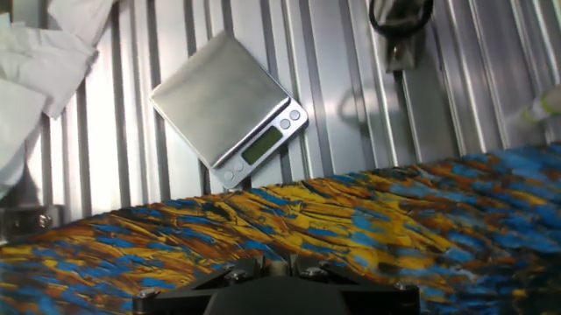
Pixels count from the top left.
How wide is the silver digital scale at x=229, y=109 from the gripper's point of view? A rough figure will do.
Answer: 0.12 m.
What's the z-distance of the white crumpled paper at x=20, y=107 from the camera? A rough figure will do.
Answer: 0.40 m.
